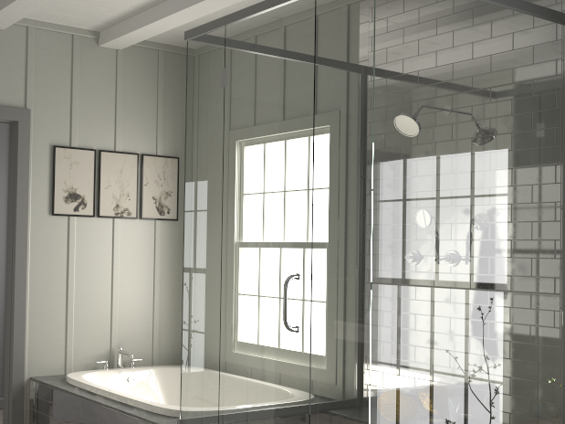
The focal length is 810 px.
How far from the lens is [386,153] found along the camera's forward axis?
2.98 meters

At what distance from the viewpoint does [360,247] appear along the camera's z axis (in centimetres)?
297

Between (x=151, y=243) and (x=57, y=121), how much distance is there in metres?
1.09

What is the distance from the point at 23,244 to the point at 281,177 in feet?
7.82

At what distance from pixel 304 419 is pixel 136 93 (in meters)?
3.16

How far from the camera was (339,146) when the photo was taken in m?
3.07

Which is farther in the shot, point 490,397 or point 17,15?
point 17,15

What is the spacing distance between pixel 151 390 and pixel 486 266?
276 centimetres

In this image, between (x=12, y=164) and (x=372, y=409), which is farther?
(x=12, y=164)

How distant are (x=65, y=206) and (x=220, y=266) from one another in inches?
78.7

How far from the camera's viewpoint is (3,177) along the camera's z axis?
20.6ft

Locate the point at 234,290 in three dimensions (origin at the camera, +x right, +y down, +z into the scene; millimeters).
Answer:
(-211, 340, 3516)

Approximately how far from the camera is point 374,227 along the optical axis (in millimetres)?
2933

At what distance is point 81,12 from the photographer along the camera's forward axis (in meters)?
4.97

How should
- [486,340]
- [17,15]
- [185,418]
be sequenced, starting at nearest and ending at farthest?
[486,340]
[185,418]
[17,15]

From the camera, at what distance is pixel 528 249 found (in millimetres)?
3526

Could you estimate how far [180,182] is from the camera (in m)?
5.83

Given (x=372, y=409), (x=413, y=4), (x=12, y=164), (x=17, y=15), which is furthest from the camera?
(x=12, y=164)

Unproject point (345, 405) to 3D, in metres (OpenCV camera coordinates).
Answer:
(0.23, 0.70, 2.98)

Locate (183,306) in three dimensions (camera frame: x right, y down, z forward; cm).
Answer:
(-47, 45, 381)

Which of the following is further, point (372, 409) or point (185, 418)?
point (185, 418)

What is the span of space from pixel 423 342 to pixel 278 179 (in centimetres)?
85

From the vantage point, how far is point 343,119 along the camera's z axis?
3059 millimetres
